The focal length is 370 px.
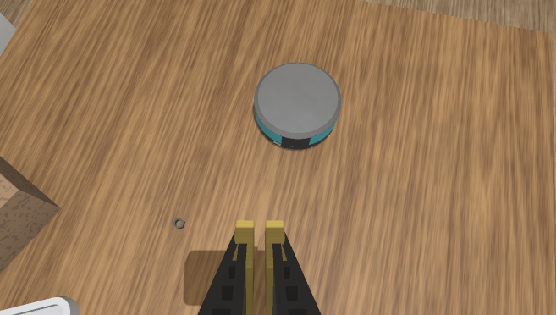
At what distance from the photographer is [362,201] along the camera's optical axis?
359 mm

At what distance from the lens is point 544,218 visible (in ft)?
1.170

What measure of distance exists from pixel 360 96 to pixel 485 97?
0.129 m

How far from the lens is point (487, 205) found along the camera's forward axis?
36.0 centimetres

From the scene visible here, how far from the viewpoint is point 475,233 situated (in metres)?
0.350

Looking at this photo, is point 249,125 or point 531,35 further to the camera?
point 531,35

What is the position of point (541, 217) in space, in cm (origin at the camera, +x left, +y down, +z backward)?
(-24.3, 5.6, -35.7)

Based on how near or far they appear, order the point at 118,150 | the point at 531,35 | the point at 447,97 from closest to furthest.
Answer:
the point at 118,150
the point at 447,97
the point at 531,35

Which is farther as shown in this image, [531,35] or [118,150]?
[531,35]

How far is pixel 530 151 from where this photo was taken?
381 mm

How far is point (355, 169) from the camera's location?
371mm

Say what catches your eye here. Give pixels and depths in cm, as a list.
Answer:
- can [296,105]: 35.7 cm
- nut [175,222]: 34.5 cm

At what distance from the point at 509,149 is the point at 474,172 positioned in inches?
1.78

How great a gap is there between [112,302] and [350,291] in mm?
212

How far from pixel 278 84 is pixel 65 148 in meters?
0.229

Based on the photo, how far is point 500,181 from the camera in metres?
0.369

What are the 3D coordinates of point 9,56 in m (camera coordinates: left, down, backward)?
(0.311, -0.117, -0.415)

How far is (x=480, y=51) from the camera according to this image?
42.5cm
